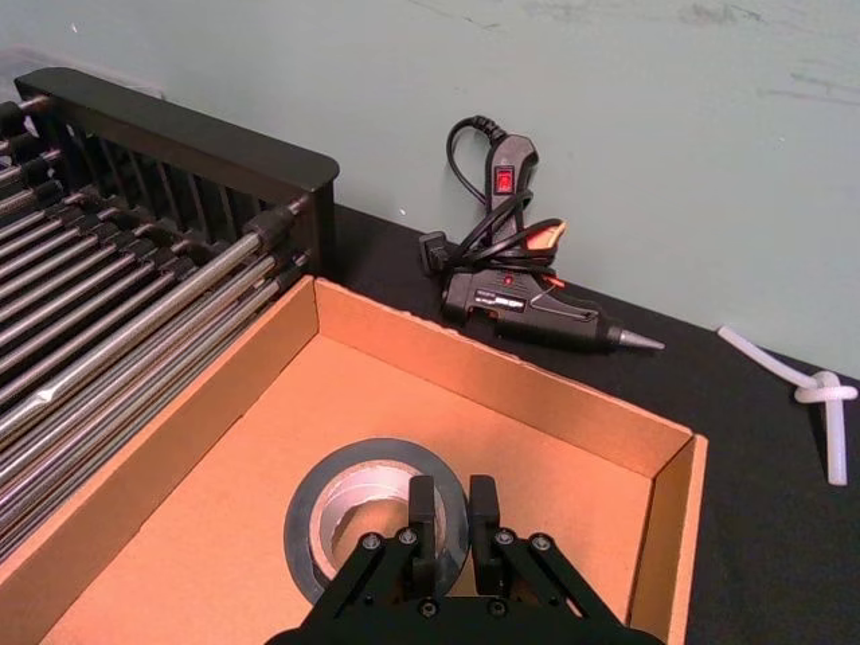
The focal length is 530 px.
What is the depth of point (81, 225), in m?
0.332
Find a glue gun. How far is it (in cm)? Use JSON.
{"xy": [520, 290], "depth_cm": 29.1}
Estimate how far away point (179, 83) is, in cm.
39.4
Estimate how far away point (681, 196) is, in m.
0.278
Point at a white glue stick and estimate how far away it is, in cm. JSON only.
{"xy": [823, 398], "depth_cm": 26.9}
